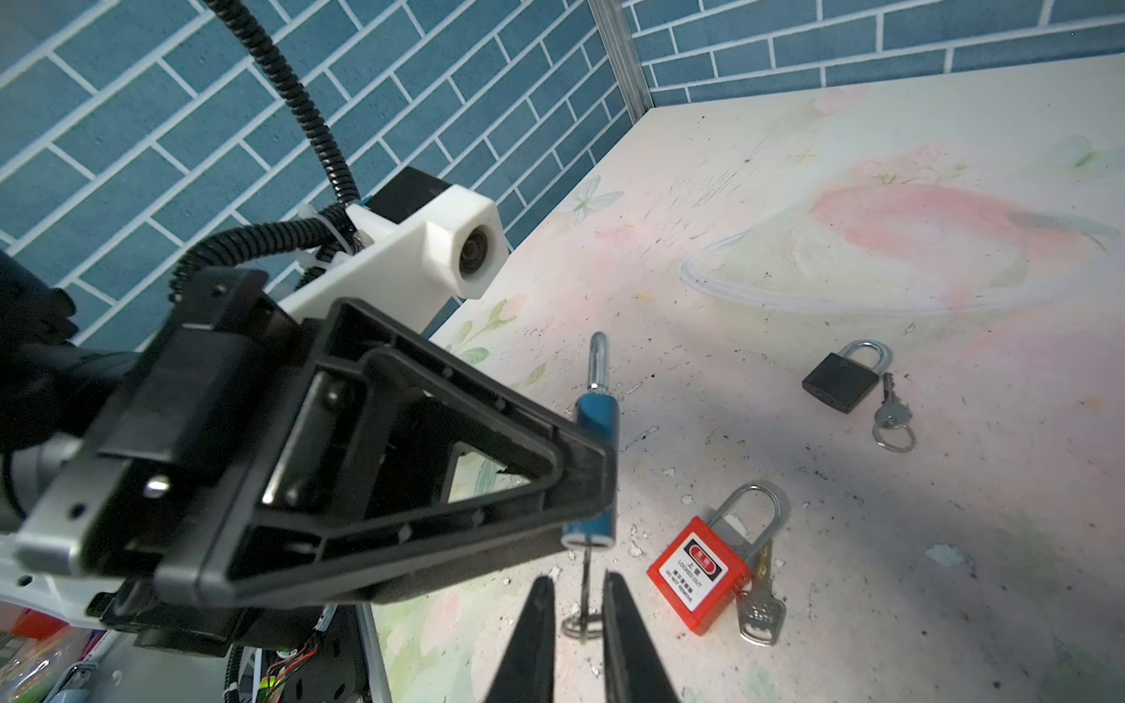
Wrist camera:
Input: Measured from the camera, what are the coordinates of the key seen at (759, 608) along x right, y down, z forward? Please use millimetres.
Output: (103, 124, 218)
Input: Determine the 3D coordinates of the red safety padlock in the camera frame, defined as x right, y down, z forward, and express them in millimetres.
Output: (71, 108, 225)
